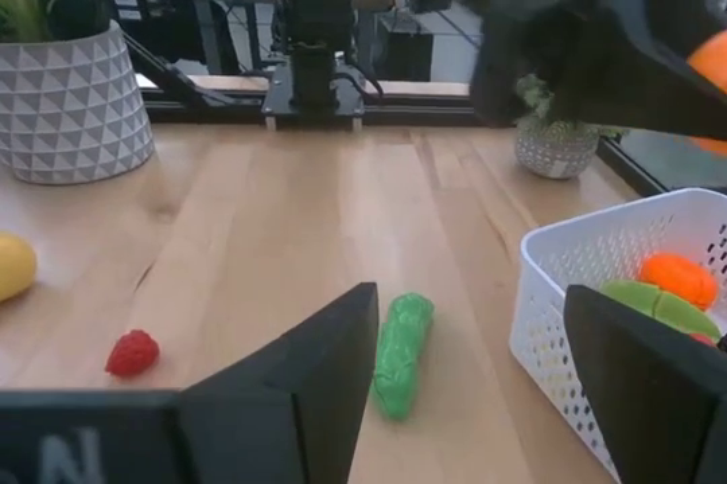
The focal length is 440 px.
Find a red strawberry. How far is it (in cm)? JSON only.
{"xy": [132, 356], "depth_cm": 25.2}
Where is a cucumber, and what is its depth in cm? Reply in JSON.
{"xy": [405, 328], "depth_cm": 27.4}
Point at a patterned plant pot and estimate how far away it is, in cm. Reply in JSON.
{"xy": [76, 133], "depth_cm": 38.7}
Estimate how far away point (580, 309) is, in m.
0.10
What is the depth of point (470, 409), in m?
0.26
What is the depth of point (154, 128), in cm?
52.3
